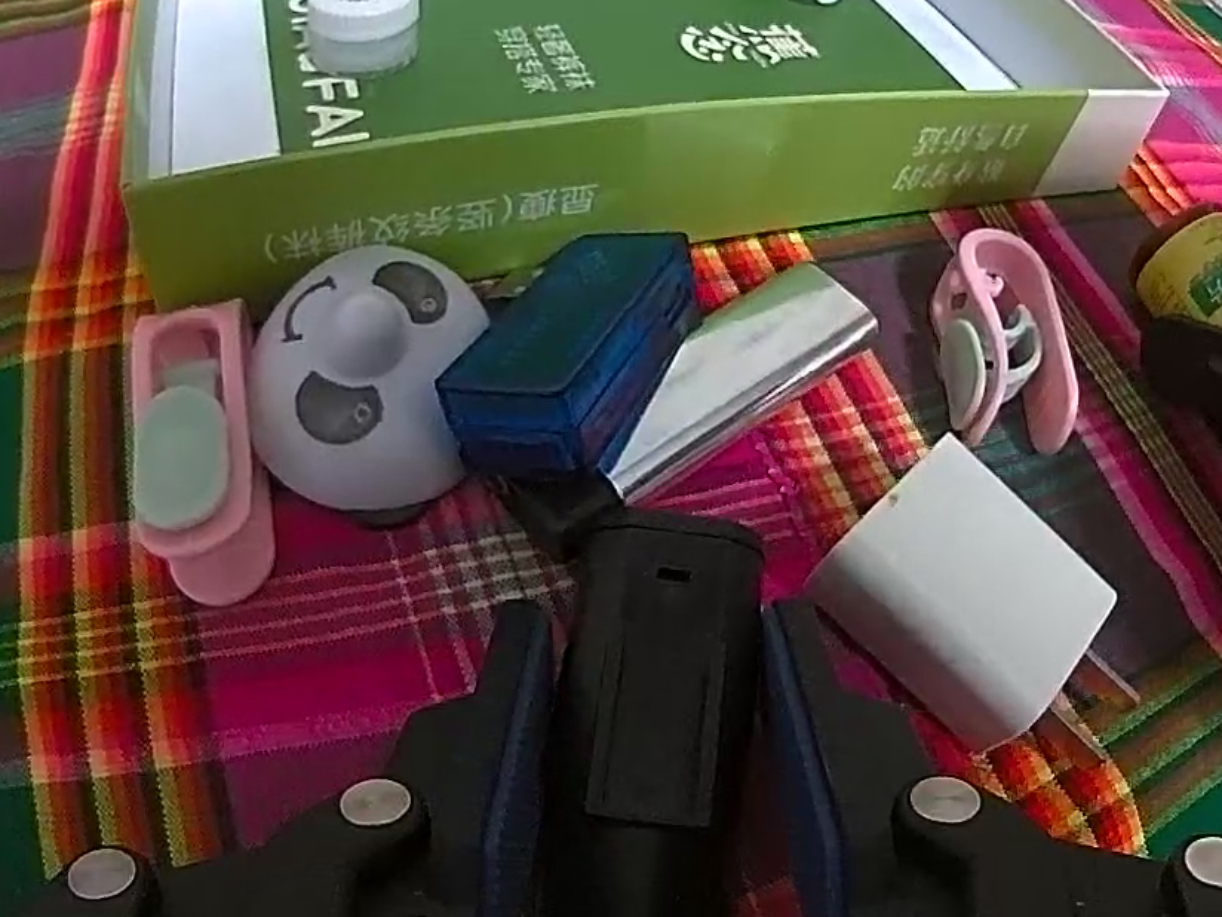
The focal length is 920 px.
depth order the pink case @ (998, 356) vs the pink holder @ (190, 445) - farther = pink case
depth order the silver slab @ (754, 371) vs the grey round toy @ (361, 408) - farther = silver slab
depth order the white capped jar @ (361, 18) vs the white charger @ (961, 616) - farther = white capped jar
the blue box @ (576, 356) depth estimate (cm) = 13.0
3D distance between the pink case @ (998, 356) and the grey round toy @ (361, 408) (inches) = 4.3
